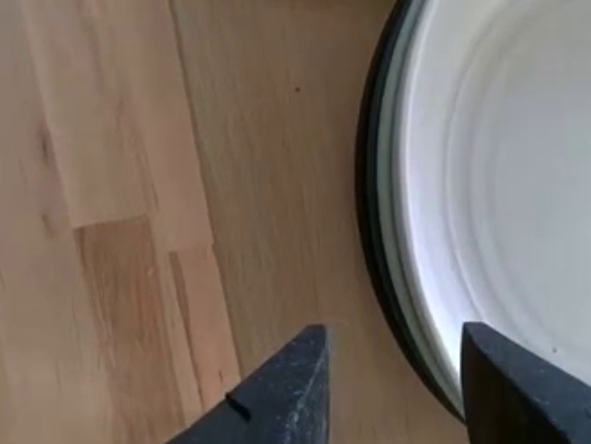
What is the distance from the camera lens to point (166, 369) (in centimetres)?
32.0

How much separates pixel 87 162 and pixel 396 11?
0.199 meters

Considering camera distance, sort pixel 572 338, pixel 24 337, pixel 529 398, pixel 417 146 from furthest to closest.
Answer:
pixel 24 337
pixel 572 338
pixel 417 146
pixel 529 398

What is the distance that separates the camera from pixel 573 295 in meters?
0.176

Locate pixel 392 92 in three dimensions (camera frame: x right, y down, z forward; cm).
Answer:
(2.4, -3.2, 14.3)

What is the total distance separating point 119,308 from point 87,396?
4.9 centimetres

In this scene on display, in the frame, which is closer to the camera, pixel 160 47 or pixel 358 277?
pixel 358 277

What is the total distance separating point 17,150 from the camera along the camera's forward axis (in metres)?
0.301

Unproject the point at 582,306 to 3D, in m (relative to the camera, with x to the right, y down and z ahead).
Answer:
(0.091, 0.027, 0.176)

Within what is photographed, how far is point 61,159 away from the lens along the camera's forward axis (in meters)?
0.306

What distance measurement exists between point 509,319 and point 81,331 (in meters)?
0.226

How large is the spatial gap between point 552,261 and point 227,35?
0.396 ft

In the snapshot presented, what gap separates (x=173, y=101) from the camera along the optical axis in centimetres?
31.9

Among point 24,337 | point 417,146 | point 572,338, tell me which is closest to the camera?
point 417,146

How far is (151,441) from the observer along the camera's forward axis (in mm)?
318

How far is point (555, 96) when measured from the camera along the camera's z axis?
0.176m

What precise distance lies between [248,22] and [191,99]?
0.029 metres

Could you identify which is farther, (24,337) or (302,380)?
(24,337)

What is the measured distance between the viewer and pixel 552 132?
17.6cm

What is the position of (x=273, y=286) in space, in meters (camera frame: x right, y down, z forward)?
(-0.006, 0.020, 0.183)

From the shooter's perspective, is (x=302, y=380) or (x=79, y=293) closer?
(x=302, y=380)

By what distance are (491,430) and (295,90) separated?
0.127m

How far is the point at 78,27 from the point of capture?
1.011 feet
